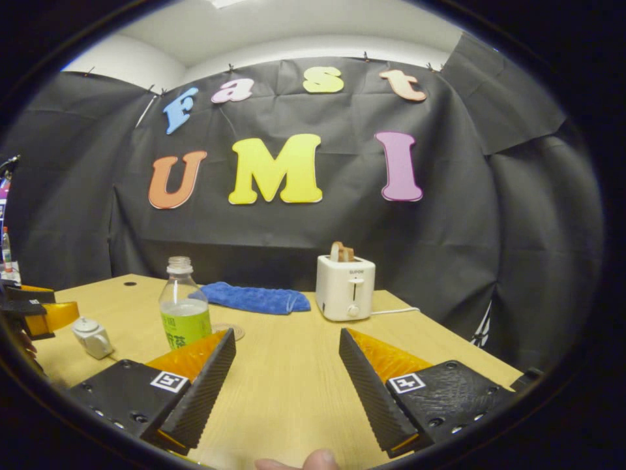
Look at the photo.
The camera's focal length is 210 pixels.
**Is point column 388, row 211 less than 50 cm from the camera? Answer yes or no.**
No

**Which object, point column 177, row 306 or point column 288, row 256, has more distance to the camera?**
point column 288, row 256

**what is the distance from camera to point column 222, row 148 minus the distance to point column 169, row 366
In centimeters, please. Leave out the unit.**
71

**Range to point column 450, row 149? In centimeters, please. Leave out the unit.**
62

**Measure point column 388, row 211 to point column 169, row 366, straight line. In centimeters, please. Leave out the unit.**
70

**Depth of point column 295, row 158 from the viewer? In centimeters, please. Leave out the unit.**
73

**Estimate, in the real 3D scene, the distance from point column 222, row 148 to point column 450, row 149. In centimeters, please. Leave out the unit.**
94

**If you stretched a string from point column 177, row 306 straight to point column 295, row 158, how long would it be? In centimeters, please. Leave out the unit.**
70

